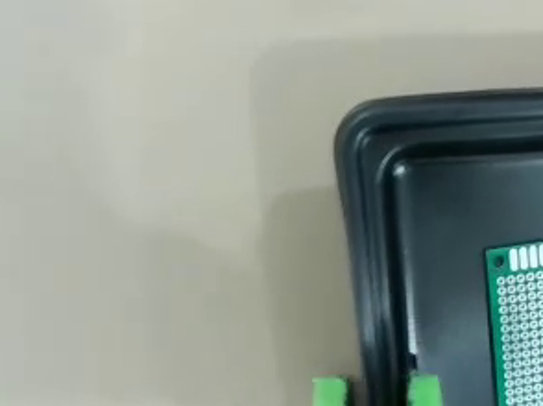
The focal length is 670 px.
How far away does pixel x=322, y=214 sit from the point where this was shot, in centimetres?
15.8 cm

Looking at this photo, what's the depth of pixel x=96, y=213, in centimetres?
16.3 cm

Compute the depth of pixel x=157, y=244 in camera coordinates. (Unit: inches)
6.4 in

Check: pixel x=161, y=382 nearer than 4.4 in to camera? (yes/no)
No

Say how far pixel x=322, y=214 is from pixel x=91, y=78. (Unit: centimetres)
6.6 cm

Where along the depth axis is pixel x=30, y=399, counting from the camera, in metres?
0.173 m

